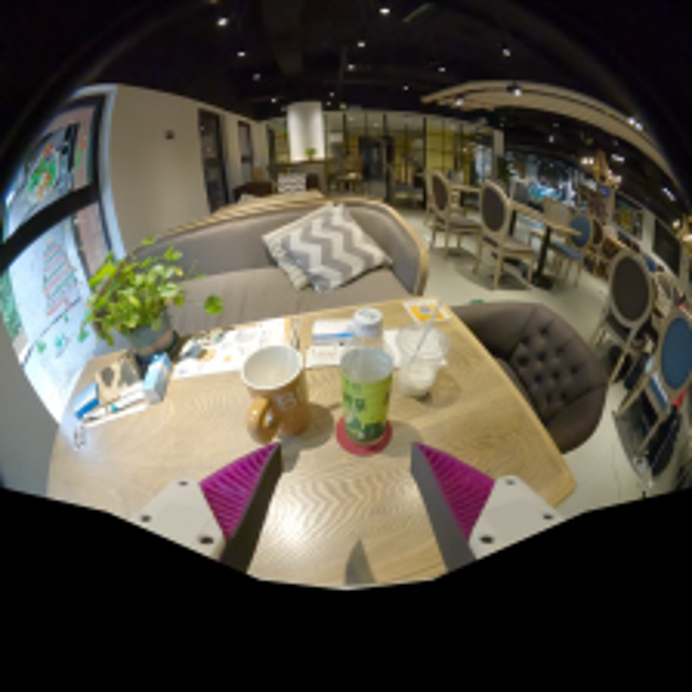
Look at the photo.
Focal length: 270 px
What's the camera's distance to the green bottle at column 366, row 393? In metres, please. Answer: about 0.310 metres
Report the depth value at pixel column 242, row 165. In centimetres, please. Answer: about 401.4 centimetres
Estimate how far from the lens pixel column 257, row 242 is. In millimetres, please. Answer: about 1367 millimetres
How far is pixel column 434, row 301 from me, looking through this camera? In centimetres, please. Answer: about 71.9 centimetres
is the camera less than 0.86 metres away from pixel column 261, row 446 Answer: yes
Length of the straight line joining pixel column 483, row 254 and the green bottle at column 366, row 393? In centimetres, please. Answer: about 336.4 centimetres
